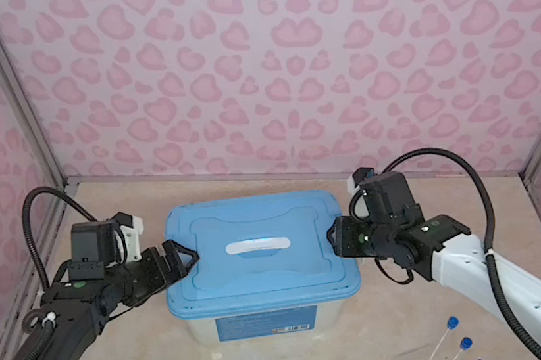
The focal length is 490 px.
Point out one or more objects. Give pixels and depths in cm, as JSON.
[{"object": "white plastic bin", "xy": [316, 318], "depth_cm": 91.1}]
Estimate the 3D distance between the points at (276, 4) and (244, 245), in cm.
46.6
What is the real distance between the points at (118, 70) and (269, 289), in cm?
58.1
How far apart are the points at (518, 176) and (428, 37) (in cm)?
49.0
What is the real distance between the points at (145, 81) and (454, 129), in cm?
71.8
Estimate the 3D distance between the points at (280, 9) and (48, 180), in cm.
70.7
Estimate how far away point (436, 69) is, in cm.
104.5
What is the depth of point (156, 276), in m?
0.771
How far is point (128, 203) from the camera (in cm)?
119.5
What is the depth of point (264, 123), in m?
1.148
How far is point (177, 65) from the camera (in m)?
1.031
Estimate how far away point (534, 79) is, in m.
1.066
